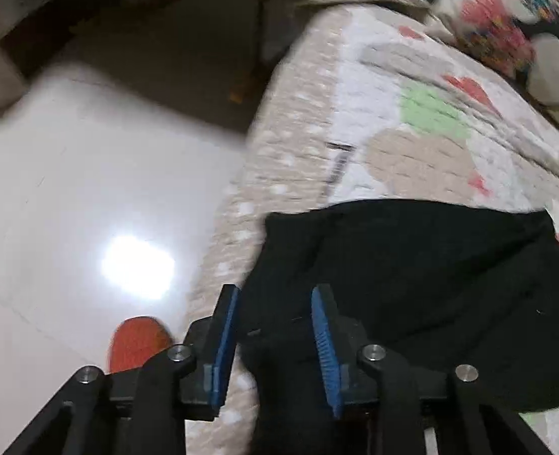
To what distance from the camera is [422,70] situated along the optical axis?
1.072ft

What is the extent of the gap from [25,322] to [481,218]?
0.750 meters

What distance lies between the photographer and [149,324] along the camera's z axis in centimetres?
45.0

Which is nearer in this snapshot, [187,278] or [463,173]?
[463,173]

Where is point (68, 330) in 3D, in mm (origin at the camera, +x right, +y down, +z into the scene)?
(-401, 202, 467)

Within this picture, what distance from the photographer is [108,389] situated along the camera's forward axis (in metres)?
0.065

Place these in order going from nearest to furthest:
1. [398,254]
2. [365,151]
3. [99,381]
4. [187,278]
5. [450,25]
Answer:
[99,381] → [398,254] → [365,151] → [450,25] → [187,278]

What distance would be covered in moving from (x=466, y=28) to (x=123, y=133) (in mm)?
728

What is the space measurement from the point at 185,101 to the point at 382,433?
77.9 cm

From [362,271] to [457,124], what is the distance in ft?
0.777

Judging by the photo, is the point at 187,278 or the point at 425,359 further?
the point at 187,278

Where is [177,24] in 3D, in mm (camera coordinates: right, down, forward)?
(-336, -664, 820)

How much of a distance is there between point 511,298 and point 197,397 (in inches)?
8.95

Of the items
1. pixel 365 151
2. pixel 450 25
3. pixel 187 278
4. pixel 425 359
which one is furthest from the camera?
pixel 187 278

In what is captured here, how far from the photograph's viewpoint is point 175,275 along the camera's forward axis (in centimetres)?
54.9

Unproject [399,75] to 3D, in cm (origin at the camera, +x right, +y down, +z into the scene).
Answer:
(14.5, -18.0, 31.9)

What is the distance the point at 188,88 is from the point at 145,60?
7.71 inches

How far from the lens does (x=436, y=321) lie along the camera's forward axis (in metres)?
0.180

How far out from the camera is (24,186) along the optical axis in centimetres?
54.4

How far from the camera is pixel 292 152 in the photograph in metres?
0.280

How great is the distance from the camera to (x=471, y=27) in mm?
334

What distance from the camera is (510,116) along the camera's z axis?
1.096ft

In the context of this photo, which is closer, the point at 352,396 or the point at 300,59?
the point at 352,396
